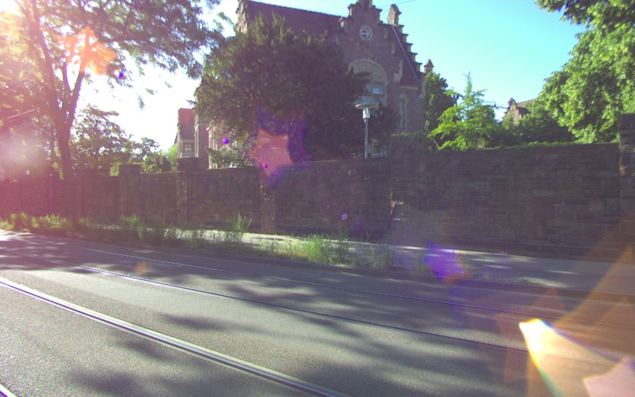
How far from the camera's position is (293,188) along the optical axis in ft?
42.2

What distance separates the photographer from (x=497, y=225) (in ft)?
30.3

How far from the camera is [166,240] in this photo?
11.1 metres

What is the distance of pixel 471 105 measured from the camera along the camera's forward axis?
44779 mm

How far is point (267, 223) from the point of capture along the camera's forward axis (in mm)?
13389

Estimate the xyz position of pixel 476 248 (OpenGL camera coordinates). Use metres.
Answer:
(3.62, -1.11, -9.46)

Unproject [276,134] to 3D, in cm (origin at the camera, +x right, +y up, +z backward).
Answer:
(-211, 317, -2071)

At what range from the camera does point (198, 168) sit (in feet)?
54.1

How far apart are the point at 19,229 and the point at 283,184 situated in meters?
13.0

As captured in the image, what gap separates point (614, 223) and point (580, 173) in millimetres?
1091

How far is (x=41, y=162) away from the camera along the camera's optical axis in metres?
58.6

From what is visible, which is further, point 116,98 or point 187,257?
point 116,98

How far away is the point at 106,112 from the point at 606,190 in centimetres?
4664

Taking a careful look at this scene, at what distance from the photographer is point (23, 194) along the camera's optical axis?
2738 centimetres

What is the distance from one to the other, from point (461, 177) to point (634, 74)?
29.5 ft

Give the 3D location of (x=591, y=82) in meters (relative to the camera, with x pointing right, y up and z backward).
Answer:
(9.74, 4.03, -14.70)

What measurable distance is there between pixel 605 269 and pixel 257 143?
20.9 m

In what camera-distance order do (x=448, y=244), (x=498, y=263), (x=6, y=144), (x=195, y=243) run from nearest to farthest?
(x=498, y=263), (x=448, y=244), (x=195, y=243), (x=6, y=144)

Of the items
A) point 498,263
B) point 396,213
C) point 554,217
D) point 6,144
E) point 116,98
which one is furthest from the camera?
point 6,144

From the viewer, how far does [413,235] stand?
33.9 ft

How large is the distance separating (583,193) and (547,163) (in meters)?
0.86

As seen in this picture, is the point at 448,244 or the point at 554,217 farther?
the point at 448,244

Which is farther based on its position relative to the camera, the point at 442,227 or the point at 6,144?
the point at 6,144
